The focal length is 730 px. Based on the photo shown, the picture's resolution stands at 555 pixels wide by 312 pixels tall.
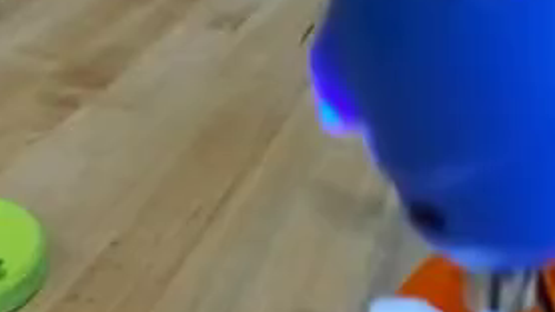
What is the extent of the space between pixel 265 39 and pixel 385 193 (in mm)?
229

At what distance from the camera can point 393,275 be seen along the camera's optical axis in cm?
41.0

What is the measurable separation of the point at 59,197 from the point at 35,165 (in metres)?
0.038

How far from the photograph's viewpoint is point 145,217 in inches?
17.23

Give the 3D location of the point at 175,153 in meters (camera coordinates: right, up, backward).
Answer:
(-0.067, 0.001, -0.496)

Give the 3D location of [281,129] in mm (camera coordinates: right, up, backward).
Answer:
(4, 19, -531)

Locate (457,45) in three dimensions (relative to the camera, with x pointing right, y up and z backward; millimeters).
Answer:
(20, 12, -79)

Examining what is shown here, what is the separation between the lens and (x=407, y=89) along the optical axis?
84 mm

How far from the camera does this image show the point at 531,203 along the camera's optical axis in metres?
0.087

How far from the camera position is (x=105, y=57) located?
60.0 cm

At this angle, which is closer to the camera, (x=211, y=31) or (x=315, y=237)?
(x=315, y=237)

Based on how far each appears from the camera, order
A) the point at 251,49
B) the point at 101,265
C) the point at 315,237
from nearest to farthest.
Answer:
the point at 101,265
the point at 315,237
the point at 251,49

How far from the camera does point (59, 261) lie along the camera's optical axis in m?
0.401

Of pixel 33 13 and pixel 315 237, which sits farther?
pixel 33 13

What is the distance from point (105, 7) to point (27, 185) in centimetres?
26.7

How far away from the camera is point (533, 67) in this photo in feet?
0.256

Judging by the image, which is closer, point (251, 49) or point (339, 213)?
point (339, 213)

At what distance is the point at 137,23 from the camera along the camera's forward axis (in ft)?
2.149

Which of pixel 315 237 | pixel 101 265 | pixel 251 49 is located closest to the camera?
pixel 101 265

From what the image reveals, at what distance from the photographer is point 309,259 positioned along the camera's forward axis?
0.417 m

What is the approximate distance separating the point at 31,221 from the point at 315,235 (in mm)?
158

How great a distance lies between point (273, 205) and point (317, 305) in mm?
88

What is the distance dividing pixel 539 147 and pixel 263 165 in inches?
16.24
